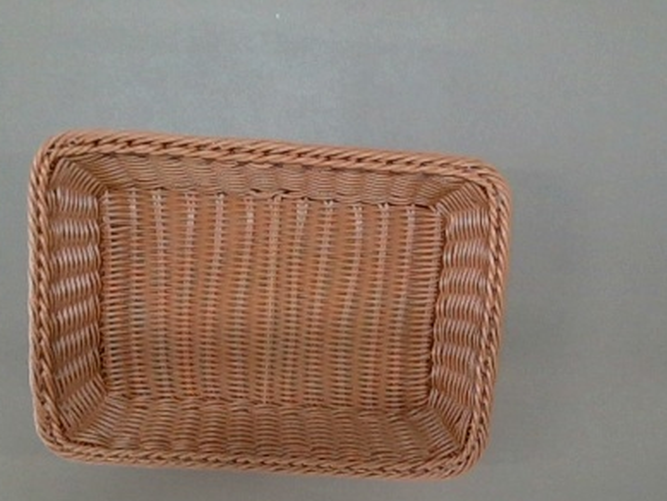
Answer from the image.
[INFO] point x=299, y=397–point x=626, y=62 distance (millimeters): 373
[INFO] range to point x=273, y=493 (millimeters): 548
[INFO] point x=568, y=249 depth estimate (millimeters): 551
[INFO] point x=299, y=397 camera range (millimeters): 546
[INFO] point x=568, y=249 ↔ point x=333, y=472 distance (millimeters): 262
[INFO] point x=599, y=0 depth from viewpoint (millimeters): 537
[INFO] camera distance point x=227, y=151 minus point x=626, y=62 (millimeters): -73
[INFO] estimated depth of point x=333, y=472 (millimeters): 490
